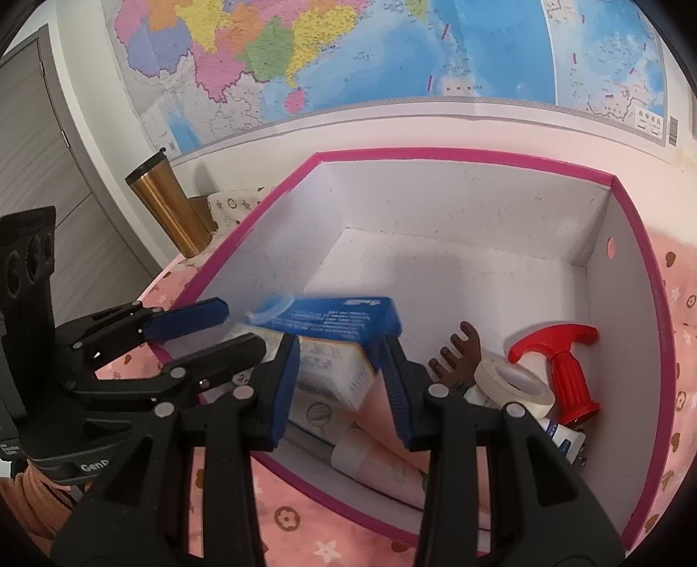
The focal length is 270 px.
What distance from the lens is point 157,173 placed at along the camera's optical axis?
0.333 meters

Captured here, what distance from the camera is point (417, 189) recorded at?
9.27 inches

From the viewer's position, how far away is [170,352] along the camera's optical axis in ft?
0.498

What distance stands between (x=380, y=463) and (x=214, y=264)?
0.178m

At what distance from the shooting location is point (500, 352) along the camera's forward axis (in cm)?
17.1

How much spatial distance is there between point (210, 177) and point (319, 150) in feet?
0.966

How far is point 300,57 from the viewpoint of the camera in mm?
216

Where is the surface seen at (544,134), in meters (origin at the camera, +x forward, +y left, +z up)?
(0.157, -0.180, 0.121)

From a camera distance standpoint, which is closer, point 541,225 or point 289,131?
point 541,225

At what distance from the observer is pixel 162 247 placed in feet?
3.814

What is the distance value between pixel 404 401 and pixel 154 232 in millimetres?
1373

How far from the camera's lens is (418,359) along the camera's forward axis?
194 mm

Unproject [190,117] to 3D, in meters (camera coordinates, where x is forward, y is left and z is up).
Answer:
(0.370, 0.267, 0.282)

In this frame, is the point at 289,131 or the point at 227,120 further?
the point at 227,120

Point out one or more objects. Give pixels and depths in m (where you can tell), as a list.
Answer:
- pink-rimmed white storage box (462, 155): 0.188 m
- tape roll (514, 384)
- pink tube (388, 458): 0.123 m
- copper tumbler (166, 210): 0.371 m

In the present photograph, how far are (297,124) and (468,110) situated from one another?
0.201m

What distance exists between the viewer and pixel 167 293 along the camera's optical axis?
0.375 metres

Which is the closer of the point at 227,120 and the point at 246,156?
the point at 227,120
